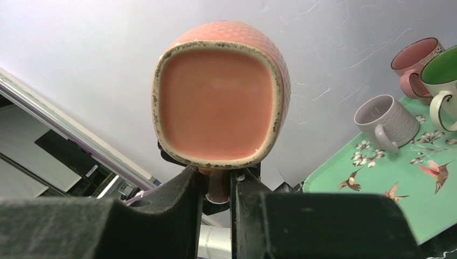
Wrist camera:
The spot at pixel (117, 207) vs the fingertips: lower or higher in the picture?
lower
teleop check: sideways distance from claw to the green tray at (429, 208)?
right 33.8 cm
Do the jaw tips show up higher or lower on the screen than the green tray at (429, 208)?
higher
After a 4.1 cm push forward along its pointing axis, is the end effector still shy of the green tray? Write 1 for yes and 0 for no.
1
